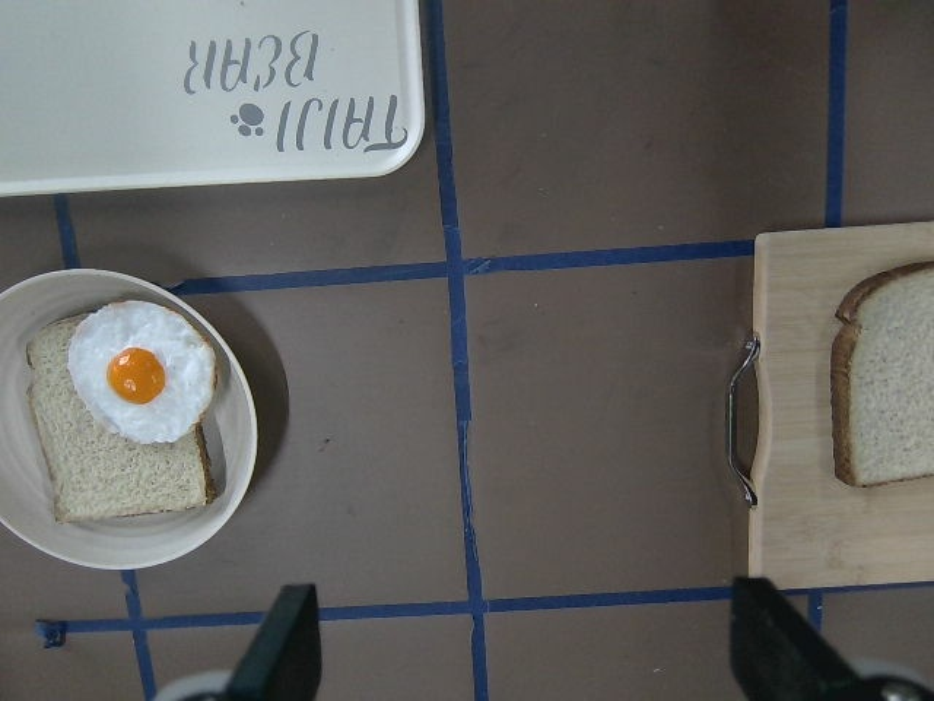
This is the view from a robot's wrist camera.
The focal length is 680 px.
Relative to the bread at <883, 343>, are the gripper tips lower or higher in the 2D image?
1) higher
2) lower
2
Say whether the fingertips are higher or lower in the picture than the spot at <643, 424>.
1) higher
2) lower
2
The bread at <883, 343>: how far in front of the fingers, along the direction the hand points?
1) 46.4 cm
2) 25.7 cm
2
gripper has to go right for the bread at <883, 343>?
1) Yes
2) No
1
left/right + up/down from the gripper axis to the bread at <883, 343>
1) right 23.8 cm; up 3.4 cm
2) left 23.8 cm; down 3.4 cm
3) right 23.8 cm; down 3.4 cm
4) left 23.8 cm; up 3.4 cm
1
